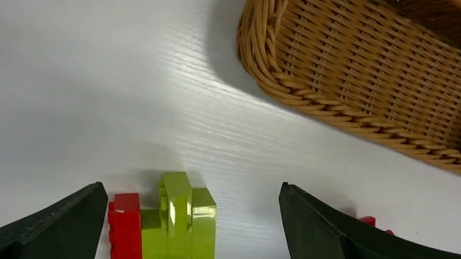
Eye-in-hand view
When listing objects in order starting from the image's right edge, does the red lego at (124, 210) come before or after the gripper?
after
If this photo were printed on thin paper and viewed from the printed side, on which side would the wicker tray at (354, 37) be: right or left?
right
